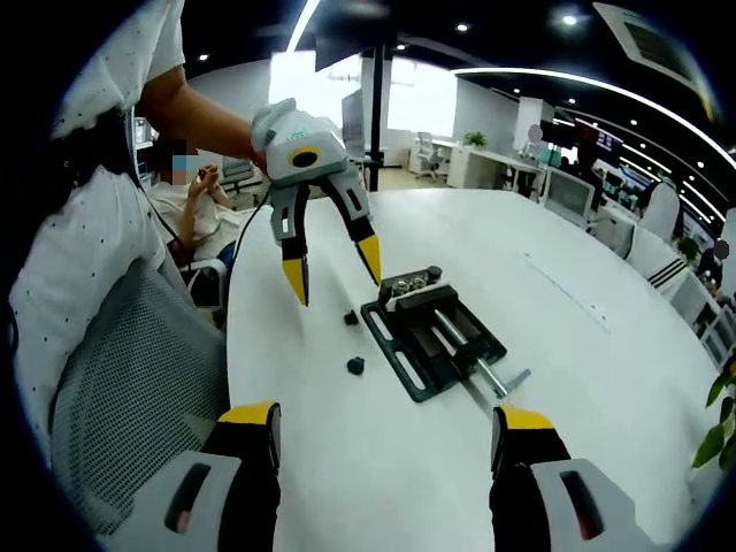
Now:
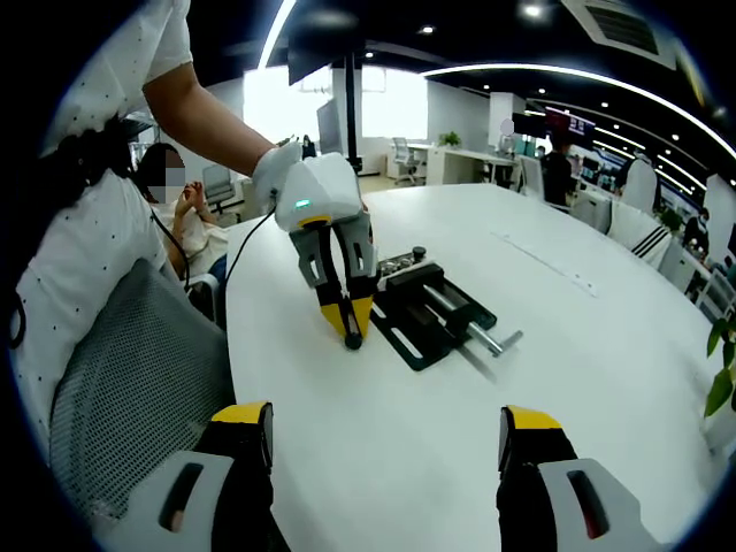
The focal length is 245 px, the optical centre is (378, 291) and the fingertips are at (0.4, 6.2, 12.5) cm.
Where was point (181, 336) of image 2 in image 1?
[178, 341]
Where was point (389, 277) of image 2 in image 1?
[399, 298]
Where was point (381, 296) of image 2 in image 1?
[389, 316]
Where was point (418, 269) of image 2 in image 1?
[431, 291]
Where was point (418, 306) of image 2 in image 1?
[425, 328]
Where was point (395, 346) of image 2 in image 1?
[397, 373]
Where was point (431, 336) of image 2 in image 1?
[437, 368]
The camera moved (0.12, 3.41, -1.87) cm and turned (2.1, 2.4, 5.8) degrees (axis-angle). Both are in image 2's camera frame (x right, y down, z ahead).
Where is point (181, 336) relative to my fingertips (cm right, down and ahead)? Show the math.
In image 1: (178, 341)
Lens distortion: too large to triangulate
Depth ≈ 21.5 cm
Right of the camera ≈ -23.2 cm
Down from the camera ≈ 5.3 cm
Offset = (right, down, depth) − fingertips = (-23.2, 5.3, 21.5) − (0.4, 6.2, 12.5) = (-23.6, -0.9, 9.0) cm
Would the fingertips close on that exact spot? no
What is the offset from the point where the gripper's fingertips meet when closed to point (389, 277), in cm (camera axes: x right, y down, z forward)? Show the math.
In image 1: (399, 298)
Lens distortion: small
With the camera's turn undone = (399, 298) rotated by (-2.1, -2.4, -5.8) degrees = (390, 305)
Shift in y = 305 − 277 = 28 px
Pixels from centre = 305 − 291 = 14 px
Depth = (focal length × move down − pixels from centre × move ahead) ÷ shift = (245 × 3.41 − 14 × (-1.87)) ÷ 28 = (835.45 − (-26.18)) ÷ 28 = 861.63 ÷ 28 = 30.8 cm
Right of the camera = (x − centre x) × depth ÷ focal length = (389 − 378) × 30.8 ÷ 245 = 1.4 cm
Down from the camera = (y − centre y) × depth ÷ focal length = (277 − 291) × 30.8 ÷ 245 = -1.8 cm
Offset = (right, down, depth) − fingertips = (1.4, -1.8, 30.8) − (0.4, 6.2, 12.5) = (1.0, -8.0, 18.3) cm
Would the fingertips close on that exact spot? no
